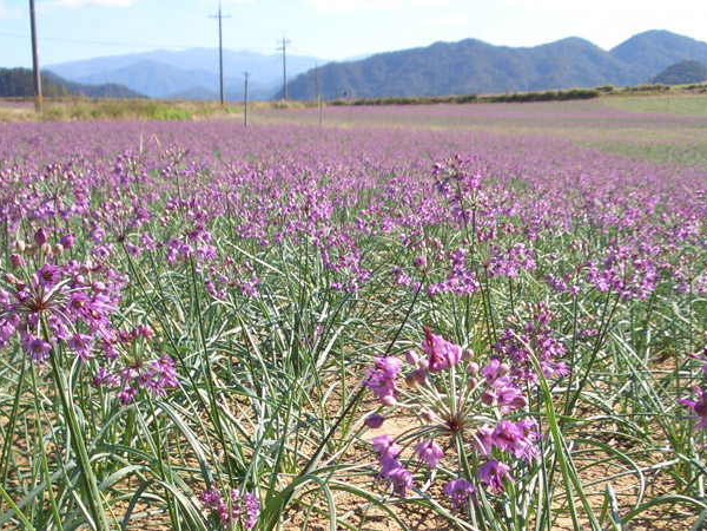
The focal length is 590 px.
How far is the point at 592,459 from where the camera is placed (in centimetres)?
306

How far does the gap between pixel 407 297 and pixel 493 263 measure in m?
0.99

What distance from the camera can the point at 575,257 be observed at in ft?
10.9

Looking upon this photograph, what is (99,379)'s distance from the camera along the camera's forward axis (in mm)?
2064

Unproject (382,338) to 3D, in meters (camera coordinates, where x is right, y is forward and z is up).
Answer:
(0.20, 4.03, -0.49)

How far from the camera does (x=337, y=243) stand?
14.2ft

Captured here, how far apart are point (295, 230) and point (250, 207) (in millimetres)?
1114

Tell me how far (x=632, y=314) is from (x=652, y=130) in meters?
31.5

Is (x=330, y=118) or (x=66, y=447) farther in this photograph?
(x=330, y=118)

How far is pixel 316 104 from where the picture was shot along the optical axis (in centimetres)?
6326

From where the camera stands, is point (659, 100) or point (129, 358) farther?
point (659, 100)

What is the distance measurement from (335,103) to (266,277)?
65743 millimetres

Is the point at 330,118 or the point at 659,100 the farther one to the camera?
the point at 659,100

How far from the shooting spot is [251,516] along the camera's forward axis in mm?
1852

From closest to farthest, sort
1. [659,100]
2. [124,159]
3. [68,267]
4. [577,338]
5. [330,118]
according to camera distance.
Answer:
1. [68,267]
2. [577,338]
3. [124,159]
4. [330,118]
5. [659,100]

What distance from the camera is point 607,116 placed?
41.6 m

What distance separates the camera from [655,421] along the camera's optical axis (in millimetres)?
3313

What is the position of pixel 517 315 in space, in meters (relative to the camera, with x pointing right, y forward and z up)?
(0.93, 3.35, -0.28)

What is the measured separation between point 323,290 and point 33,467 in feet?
7.63

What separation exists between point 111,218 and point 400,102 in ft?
216

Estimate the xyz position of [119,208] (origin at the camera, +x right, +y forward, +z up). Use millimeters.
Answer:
(-1364, 3472, 333)

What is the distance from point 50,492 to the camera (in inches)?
58.4

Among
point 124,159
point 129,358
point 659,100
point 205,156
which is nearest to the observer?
point 129,358
